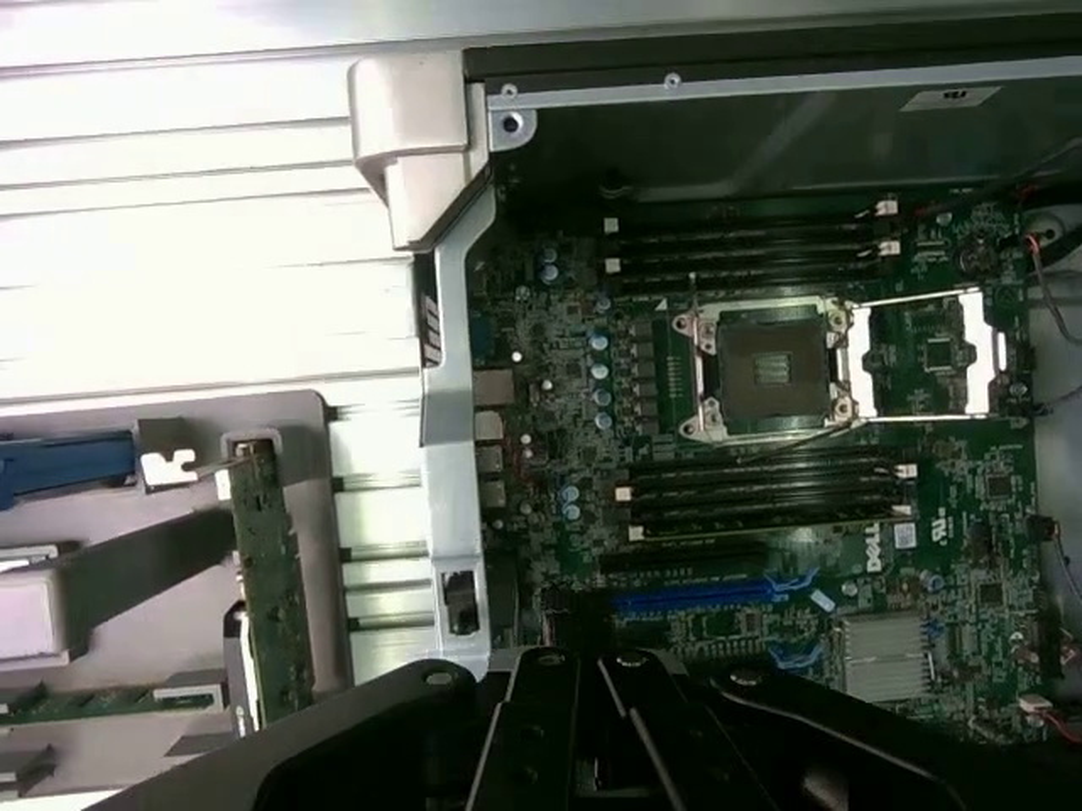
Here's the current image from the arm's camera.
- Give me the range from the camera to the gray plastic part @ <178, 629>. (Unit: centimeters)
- 36.6 cm
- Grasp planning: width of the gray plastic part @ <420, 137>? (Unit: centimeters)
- 4.1 cm
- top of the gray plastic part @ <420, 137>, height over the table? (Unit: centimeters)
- 16.6 cm
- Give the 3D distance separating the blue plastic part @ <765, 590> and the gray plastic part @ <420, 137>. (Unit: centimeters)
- 28.0 cm
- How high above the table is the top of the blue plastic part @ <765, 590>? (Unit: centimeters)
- 2.8 cm
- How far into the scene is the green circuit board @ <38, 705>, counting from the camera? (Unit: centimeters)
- 35.2 cm
